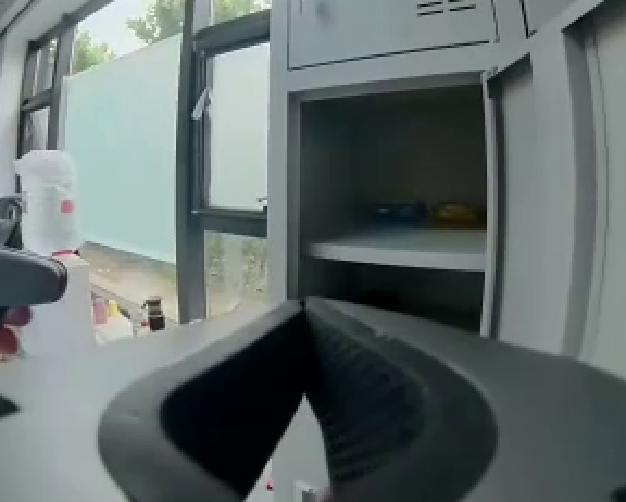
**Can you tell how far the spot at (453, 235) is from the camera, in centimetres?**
51.6 cm

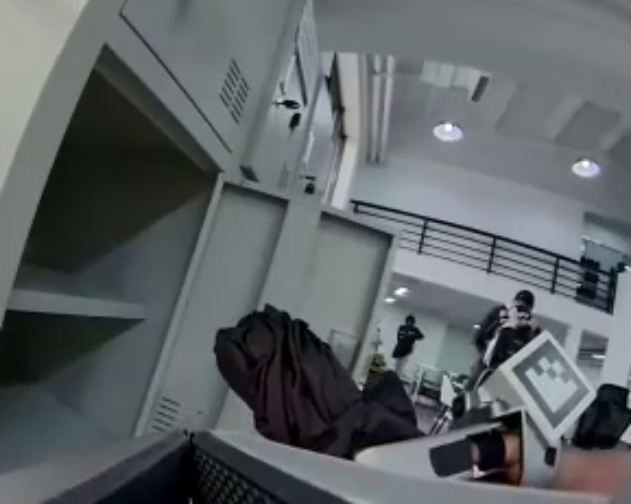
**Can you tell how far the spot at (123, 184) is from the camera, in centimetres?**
45.6 cm

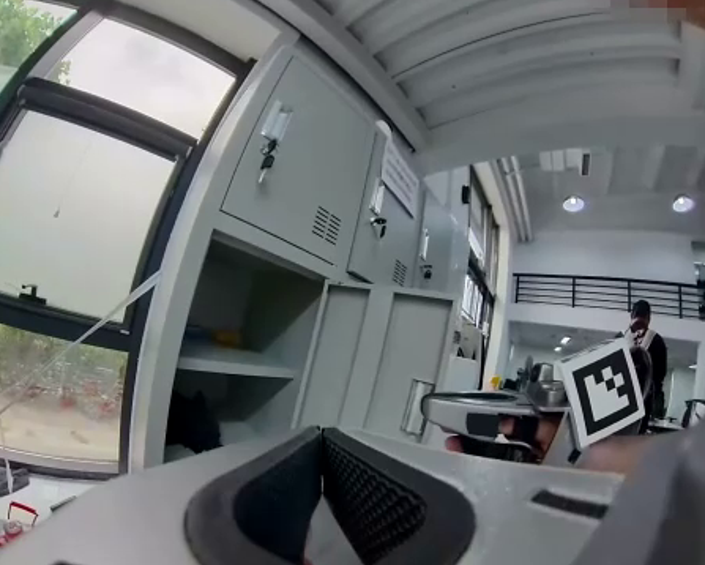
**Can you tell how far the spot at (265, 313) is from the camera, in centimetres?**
63.8 cm

